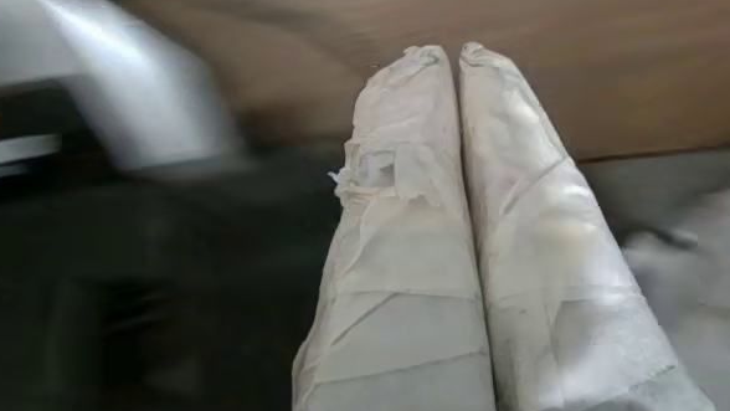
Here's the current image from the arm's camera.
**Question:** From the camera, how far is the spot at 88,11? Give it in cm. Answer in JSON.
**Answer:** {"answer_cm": 72.7}

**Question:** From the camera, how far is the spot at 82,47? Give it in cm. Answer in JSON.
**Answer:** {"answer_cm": 73.4}

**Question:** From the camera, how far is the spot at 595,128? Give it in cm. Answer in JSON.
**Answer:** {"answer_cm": 107.9}

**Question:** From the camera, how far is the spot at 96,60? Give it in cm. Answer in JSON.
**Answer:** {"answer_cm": 73.9}

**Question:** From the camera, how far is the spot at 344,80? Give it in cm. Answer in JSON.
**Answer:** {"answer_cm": 101.5}

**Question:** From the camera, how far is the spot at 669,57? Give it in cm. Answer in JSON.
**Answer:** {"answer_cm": 105.9}

